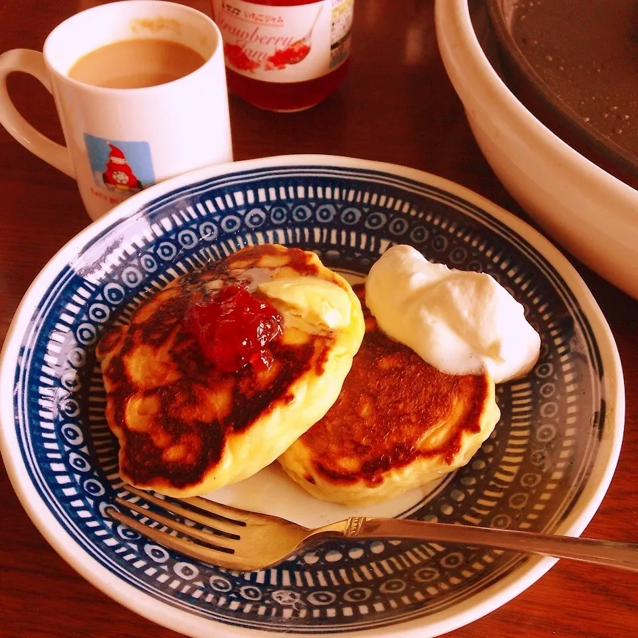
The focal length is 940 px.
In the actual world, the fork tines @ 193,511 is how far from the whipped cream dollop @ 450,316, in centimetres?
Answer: I'd say 11.3 centimetres.
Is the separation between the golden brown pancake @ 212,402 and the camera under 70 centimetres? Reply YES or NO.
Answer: YES
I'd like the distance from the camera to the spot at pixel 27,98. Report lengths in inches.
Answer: I'd estimate 18.5 inches.
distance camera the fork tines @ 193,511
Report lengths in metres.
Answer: Roughly 0.321 metres.
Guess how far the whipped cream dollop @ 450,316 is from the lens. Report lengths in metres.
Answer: It's roughly 0.337 metres from the lens.
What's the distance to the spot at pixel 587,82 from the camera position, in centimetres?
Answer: 38.2 centimetres, roughly.
